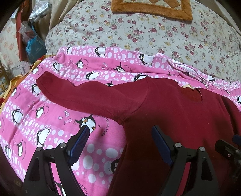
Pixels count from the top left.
The distance from the camera to the blanket seen at column 45, row 120 is 7.0 inches.
The photo places the surface at column 99, row 168 at a depth of 4.2 inches.
The real-world distance between the surface at column 130, row 156 and the blanket seen at column 45, row 120 is approximately 8.7 inches.
In camera coordinates, the surface at column 66, row 48 has a depth of 14.8 inches.
For the surface at column 130, row 156 versus the surface at column 194, row 116, closer to the camera is the surface at column 130, row 156.
Measured from the camera, the surface at column 145, row 48 is 12.4 inches away.
From where the picture was taken, the surface at column 117, row 152 is about 4.9 inches away.
